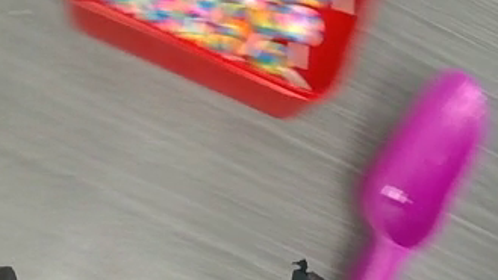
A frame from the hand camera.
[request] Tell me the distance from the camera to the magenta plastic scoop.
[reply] 39.1 cm
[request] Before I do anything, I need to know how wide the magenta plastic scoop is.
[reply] 5.6 cm
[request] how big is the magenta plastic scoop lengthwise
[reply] 14.9 cm
